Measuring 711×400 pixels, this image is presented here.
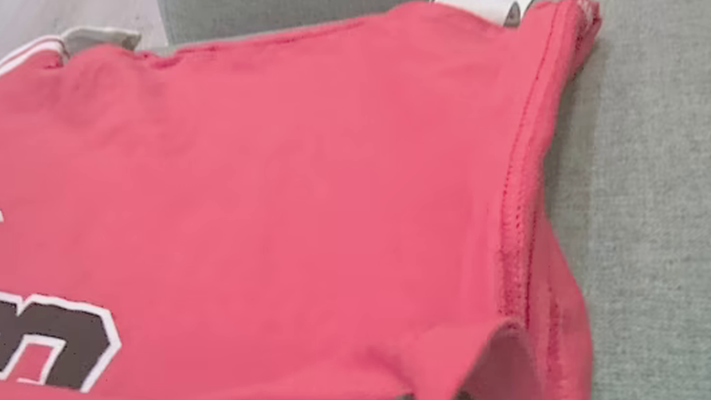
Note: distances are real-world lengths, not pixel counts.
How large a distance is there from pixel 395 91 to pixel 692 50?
9.5 cm

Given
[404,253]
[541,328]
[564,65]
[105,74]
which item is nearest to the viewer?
[541,328]

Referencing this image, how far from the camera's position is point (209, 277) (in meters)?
0.198

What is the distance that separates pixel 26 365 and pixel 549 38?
0.182 m

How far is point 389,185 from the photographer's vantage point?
7.76 inches

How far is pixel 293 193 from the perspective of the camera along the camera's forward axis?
0.693ft

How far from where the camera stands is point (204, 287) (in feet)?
0.642

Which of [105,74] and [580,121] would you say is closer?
[580,121]

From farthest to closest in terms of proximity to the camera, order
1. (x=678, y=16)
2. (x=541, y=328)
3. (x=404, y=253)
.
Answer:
(x=678, y=16)
(x=404, y=253)
(x=541, y=328)

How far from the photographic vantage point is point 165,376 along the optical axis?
0.579ft

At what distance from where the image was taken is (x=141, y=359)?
0.184 m

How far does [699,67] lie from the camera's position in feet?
0.679

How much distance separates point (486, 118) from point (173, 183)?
0.107m

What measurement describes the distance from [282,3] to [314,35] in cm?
17.3

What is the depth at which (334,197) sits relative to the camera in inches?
8.00

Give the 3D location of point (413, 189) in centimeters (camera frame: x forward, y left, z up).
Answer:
(19.2, -1.7, 0.3)

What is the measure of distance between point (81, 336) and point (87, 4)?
1070mm

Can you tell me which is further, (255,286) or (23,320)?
(23,320)

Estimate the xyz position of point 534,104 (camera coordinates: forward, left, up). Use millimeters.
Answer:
(186, -49, 26)

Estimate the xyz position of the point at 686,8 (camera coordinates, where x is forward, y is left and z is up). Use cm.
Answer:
(23.5, -11.3, 6.5)

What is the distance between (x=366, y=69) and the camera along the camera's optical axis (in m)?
0.240

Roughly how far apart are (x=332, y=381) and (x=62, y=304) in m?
0.108
